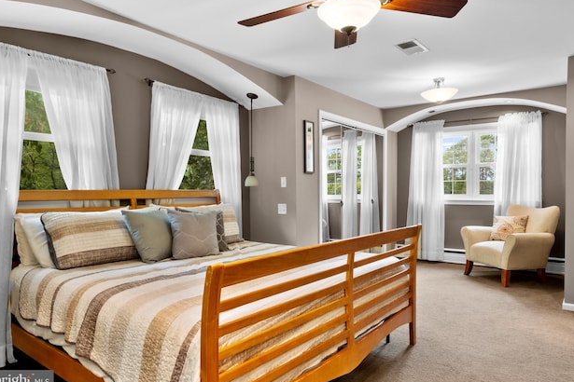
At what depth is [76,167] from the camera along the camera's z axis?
2929 mm

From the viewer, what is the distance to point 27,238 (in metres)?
2.46

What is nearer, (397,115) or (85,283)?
(85,283)

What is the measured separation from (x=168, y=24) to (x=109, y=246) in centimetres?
170

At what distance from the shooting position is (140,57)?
3446 mm

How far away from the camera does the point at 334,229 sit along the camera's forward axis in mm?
5673

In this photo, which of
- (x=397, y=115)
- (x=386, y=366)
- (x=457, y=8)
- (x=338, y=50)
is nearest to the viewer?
(x=457, y=8)

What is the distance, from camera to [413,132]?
6.11 m

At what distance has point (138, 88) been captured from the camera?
11.2 ft

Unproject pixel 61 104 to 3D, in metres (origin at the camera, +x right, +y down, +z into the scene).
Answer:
(-1.72, -0.66, 2.87)

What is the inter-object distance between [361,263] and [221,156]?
242cm

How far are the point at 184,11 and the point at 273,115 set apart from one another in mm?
1745

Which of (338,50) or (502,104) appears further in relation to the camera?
(502,104)

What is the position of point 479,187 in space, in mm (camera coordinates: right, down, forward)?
(2946, -50, 5770)

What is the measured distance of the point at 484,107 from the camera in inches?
222

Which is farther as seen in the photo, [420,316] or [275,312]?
[420,316]

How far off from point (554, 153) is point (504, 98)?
3.33ft

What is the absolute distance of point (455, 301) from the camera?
154 inches

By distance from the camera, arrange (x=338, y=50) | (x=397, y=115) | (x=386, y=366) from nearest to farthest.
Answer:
(x=386, y=366) → (x=338, y=50) → (x=397, y=115)

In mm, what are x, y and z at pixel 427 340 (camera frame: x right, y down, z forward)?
(1078, 1153, 2895)

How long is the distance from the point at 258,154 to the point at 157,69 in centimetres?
141

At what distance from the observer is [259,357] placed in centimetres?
146

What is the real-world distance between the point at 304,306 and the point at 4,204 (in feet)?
6.97
